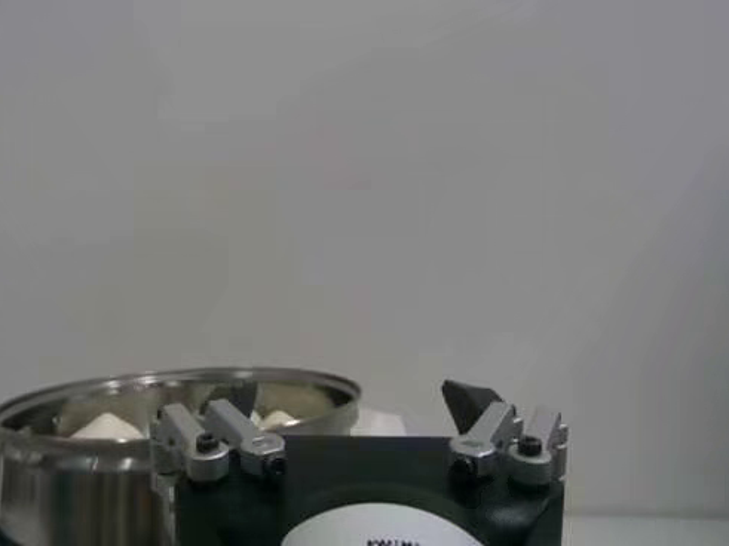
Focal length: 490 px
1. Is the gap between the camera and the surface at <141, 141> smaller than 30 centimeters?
No
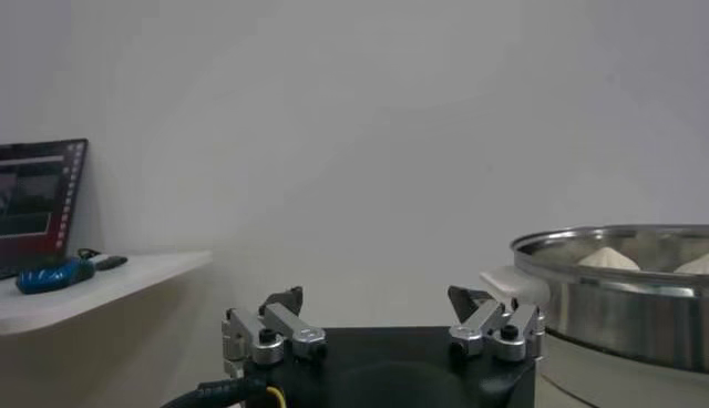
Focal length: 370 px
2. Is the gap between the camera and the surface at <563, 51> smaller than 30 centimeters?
No
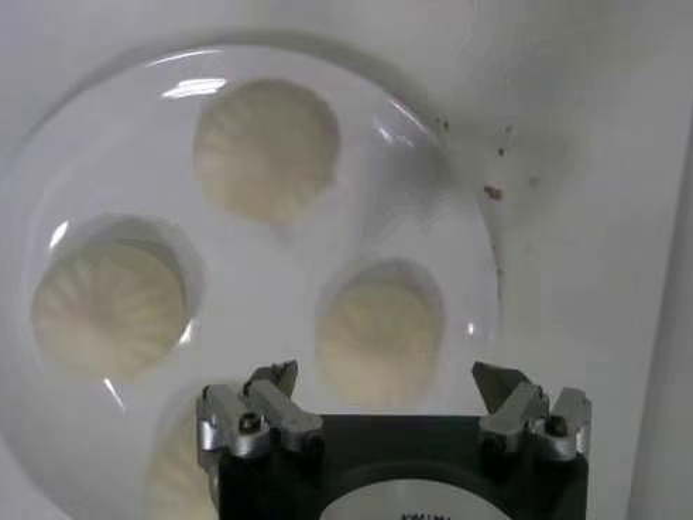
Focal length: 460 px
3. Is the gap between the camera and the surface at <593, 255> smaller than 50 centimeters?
Yes
